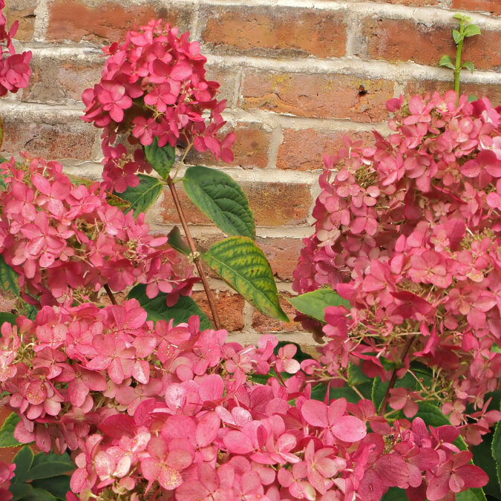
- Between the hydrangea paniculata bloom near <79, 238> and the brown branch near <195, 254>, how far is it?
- 0.215 m
